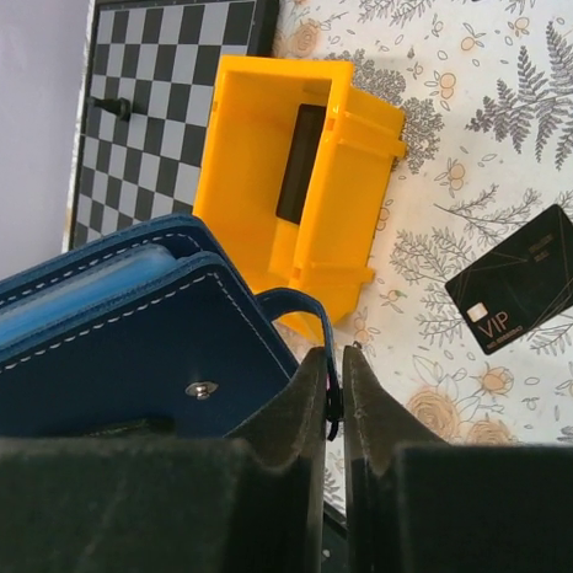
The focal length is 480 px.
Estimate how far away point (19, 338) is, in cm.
9.2
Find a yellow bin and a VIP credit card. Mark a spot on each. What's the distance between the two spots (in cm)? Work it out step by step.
Yellow bin: at (317, 256), depth ≈ 29.6 cm
VIP credit card: at (544, 268), depth ≈ 27.7 cm
Offset across the image ≈ 13.1 cm
Depth offset = 29.6 − 27.7 = 1.9 cm
Distance = √(offset across the image² + depth offset²) = √(13.1² + 1.9²) = 13.2 cm
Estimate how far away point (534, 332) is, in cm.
28.1
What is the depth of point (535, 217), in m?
0.279
